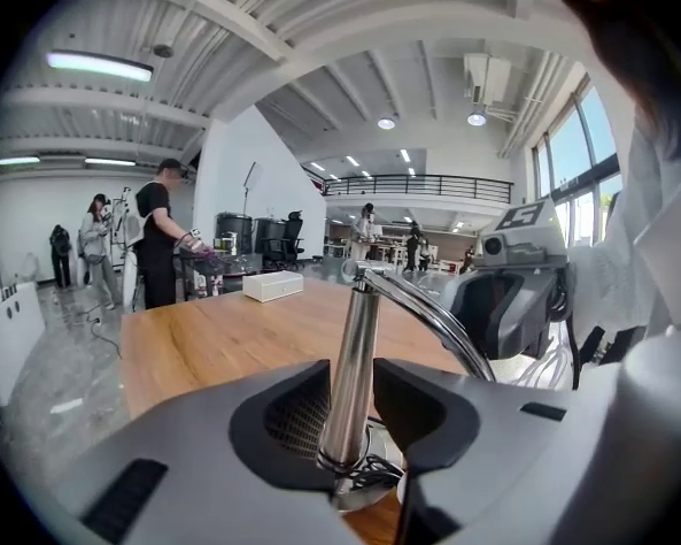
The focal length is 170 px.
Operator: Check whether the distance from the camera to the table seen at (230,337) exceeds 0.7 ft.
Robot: Yes.
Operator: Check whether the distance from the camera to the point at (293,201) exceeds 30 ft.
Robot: No.
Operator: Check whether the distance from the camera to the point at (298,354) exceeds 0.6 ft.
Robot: Yes.
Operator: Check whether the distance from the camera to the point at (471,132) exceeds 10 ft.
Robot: Yes.
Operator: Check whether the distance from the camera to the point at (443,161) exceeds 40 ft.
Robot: No.
